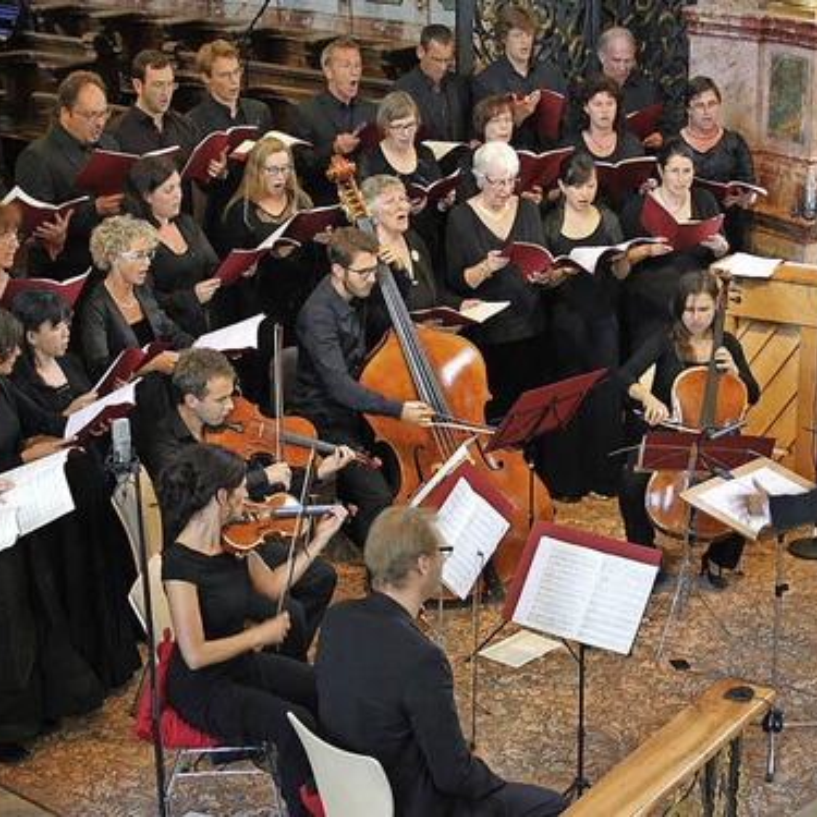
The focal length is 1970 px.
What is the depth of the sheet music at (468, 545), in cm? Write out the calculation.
Edge pixels: (491, 503), (443, 587)
Real size ~ 27.5 cm
Size in pixels = sqrt((491 - 443)**2 + (587 - 503)**2) = 97 px
Depth = focal length * real size / size in pixels = 1970 * 27.5 / 97 = 558.5 cm
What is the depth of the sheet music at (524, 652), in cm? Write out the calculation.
Edge pixels: (477, 653), (561, 645)
Real size ~ 28.2 cm
Size in pixels = sqrt((561 - 477)**2 + (653 - 645)**2) = 84 px
Depth = focal length * real size / size in pixels = 1970 * 28.2 / 84 = 661.4 cm
